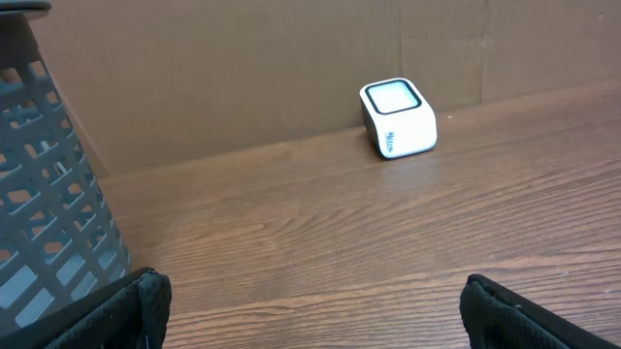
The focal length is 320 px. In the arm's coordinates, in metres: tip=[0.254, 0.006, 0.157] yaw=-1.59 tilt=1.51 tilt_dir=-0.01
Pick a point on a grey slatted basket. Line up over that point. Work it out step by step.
Grey slatted basket: pixel (49, 195)
Where the gripper would land: below the image
Error right in the image ≈ -0.202 m
Error up in the image ≈ 0.129 m
Image right, in the arm's axes = (cos(yaw), sin(yaw)) = (cos(-1.59), sin(-1.59)) = (-0.019, -1.000)
Image up, in the arm's axes = (-sin(yaw), cos(yaw)) = (1.000, -0.019)
Move = error right × image right + error up × image up = -0.202 × (-0.019, -1.000) + 0.129 × (1.000, -0.019) = (0.133, 0.200) m
Goal = tip + move = (0.254, 0.006) + (0.133, 0.200) = (0.387, 0.206) m
Length of the move = √(0.133² + 0.200²) = 0.240 m
Already lined up (within 0.02 m)? 0.240 ≥ 0.02, so no
